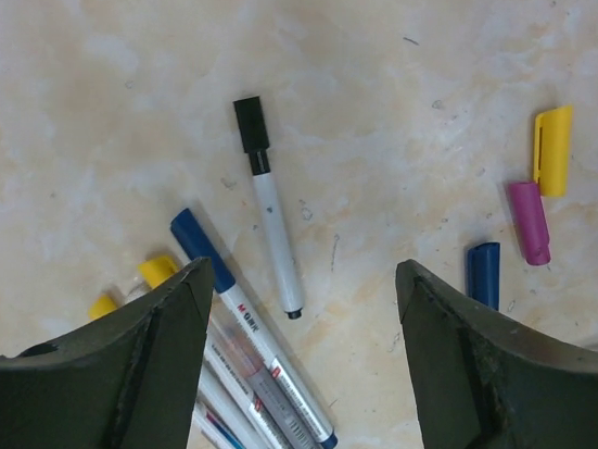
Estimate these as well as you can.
What's the depth of the surface at <411, 353> in this frame? I need it in metres.
Answer:
about 0.131 meters
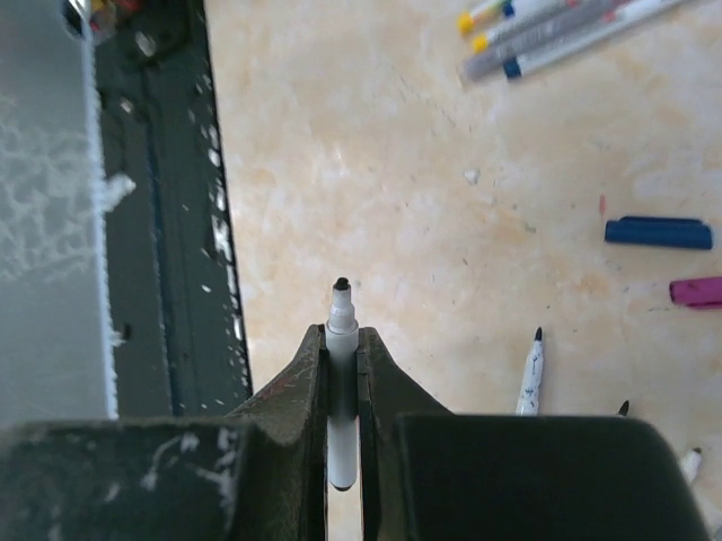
What's the depth of the surface at <79, 179> in this frame? I need it in metres.
Answer:
about 0.368 meters
